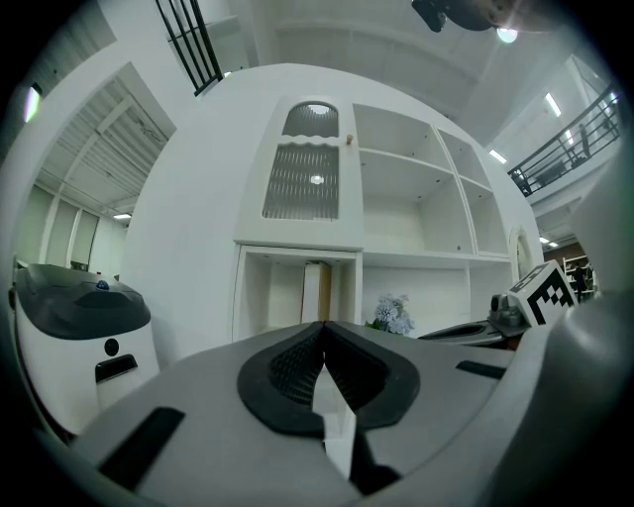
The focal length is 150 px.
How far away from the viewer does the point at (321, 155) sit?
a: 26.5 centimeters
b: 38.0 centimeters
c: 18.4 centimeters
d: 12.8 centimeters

b

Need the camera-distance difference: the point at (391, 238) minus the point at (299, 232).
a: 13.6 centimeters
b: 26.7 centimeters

b

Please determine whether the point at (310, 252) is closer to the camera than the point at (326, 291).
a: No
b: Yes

b

